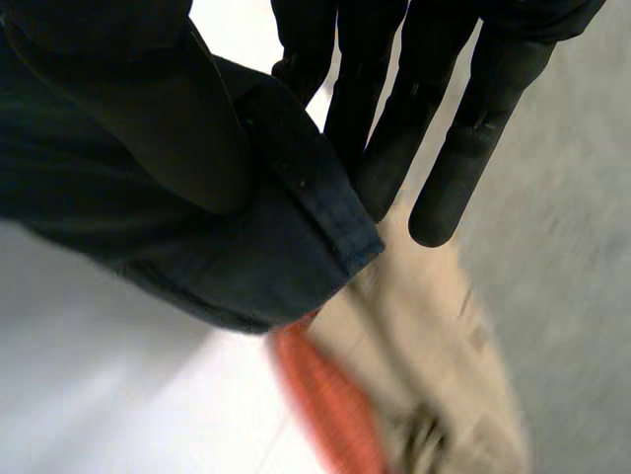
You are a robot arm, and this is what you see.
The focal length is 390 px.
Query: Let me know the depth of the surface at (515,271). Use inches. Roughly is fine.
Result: roughly 25 inches
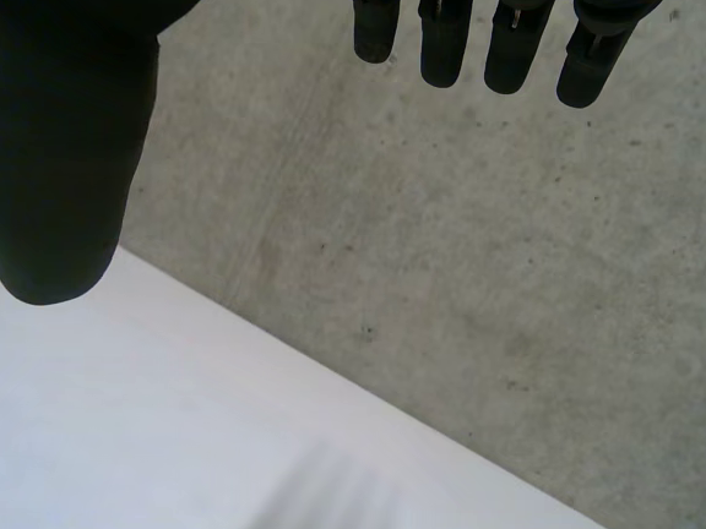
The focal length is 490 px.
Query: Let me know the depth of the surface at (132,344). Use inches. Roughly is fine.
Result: roughly 20 inches
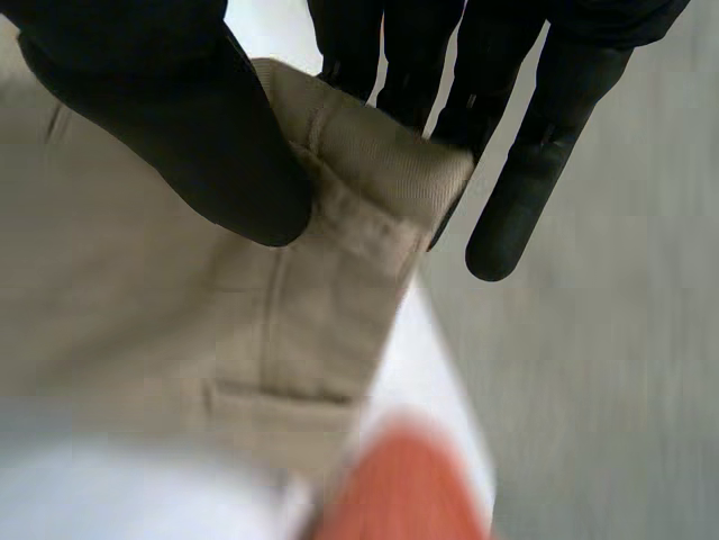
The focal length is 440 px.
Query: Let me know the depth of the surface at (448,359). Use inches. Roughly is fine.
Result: roughly 23 inches
